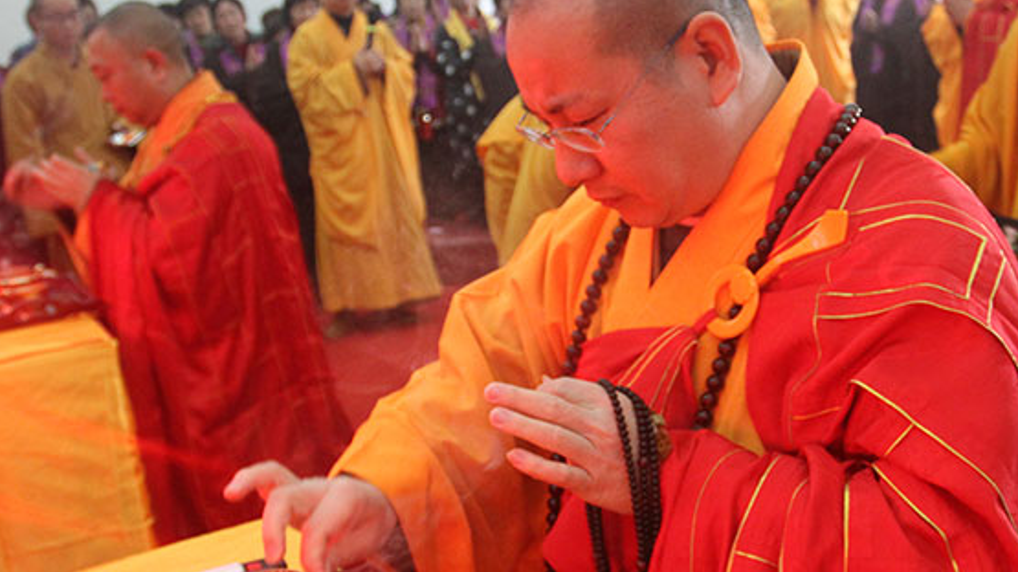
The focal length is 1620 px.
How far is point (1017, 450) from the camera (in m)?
1.028
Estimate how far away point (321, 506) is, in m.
1.160
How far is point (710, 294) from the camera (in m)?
1.162
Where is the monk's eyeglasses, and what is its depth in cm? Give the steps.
Pixel: (582, 131)
Edges: (542, 145), (692, 21)
Apparent size = √((692 − 542)² + (145 − 21)²) = 195 px
Actual size ≈ 13.7 cm
Distance = focal length × actual size ÷ apparent size = 1620 × 13.7 ÷ 195 = 113.8 cm
